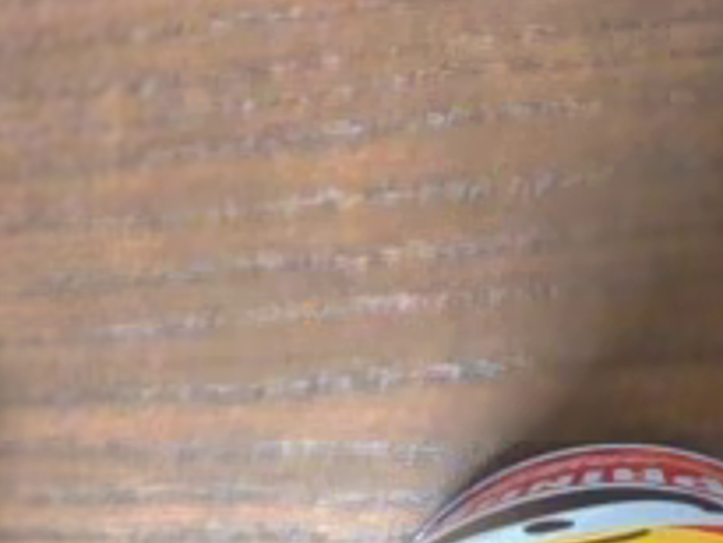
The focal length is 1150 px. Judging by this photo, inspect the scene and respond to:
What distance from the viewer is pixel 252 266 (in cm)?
16.1

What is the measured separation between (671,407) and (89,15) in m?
0.095

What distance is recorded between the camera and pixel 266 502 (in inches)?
6.23

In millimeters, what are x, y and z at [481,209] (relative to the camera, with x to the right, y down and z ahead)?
(16, -8, 150)

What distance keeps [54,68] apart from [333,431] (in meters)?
0.063

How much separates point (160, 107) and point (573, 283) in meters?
0.061

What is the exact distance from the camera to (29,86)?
0.565ft

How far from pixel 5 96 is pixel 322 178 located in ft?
0.154

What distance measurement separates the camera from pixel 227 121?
163 mm

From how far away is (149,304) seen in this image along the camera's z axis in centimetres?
16.5

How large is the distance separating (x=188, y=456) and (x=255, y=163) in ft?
0.133

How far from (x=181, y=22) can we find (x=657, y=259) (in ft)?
0.235

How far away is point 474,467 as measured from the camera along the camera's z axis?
0.149 m

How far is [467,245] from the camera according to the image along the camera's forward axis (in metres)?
0.151

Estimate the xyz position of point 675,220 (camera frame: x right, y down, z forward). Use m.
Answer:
(0.040, -0.007, 0.142)

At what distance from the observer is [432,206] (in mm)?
153

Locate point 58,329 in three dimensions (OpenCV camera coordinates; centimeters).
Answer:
(-4.0, 0.9, 16.9)

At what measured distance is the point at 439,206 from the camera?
152 mm
